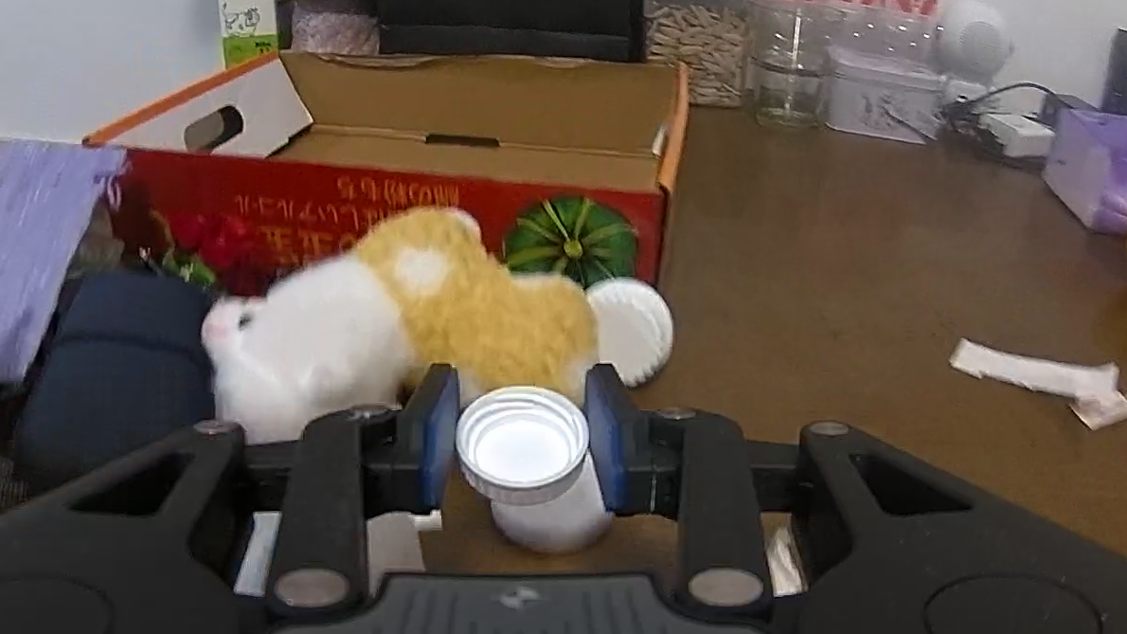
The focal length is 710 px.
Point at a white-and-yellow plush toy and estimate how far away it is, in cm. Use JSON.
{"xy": [355, 327], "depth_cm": 22.1}
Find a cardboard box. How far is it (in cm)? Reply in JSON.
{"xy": [560, 156], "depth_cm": 52.0}
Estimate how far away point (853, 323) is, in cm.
31.9
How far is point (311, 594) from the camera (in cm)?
5.5
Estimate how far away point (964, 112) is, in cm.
60.1
